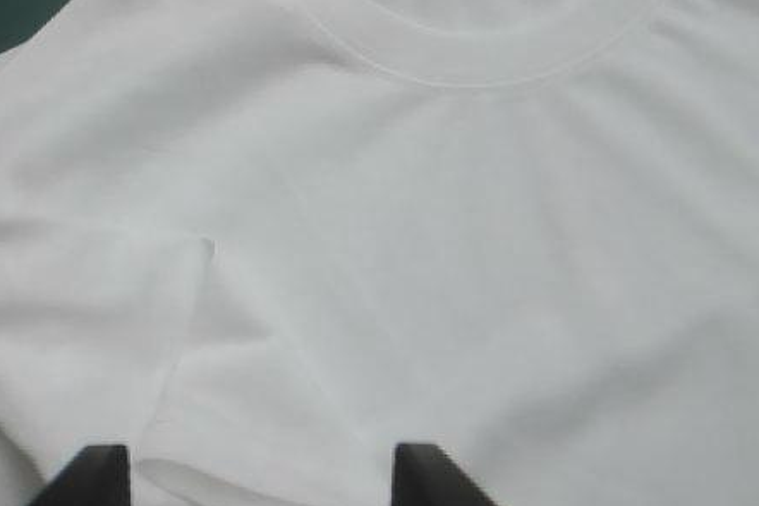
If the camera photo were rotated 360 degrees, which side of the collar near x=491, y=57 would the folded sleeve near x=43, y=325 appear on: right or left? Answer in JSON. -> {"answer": "left"}
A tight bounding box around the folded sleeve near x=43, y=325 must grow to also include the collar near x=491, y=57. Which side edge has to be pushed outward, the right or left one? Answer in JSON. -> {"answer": "right"}
